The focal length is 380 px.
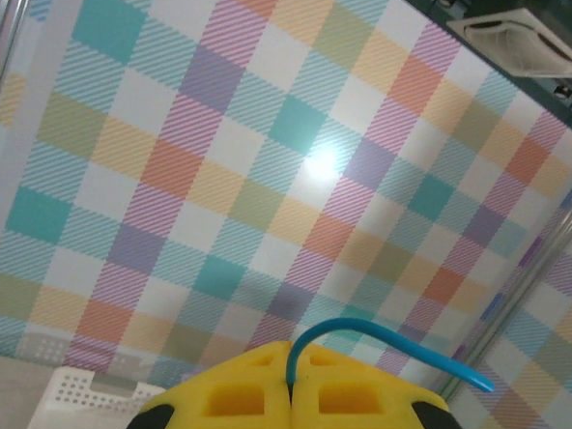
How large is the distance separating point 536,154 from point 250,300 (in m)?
0.728

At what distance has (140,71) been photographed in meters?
0.629

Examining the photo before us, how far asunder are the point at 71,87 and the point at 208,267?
0.402m

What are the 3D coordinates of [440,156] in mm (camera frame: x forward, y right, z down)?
(807, 329, -125)

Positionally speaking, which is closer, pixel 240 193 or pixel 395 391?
pixel 395 391

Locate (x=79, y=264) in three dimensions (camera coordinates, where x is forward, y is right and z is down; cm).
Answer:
(71.8, -39.2, 9.5)

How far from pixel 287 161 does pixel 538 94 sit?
402.0 cm

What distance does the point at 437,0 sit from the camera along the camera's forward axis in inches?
132.63

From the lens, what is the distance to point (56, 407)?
673 mm

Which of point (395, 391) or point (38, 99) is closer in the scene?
point (395, 391)

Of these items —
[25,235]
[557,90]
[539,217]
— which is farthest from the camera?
[557,90]

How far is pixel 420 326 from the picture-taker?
0.969 m

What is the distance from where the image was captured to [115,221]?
0.705 metres

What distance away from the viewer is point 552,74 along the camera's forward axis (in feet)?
10.400

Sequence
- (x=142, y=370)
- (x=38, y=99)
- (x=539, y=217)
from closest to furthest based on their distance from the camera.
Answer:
(x=38, y=99)
(x=142, y=370)
(x=539, y=217)

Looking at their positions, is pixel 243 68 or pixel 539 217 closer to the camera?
pixel 243 68

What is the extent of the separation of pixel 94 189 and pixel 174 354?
0.397 meters

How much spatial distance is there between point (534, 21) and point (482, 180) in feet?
8.224

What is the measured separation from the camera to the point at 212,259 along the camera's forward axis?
2.543 ft

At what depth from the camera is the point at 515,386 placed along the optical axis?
917 mm

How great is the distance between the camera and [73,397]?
68.3cm

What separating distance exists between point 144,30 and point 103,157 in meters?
0.223

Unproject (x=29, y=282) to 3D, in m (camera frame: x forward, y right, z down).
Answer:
(0.708, -0.482, 0.128)
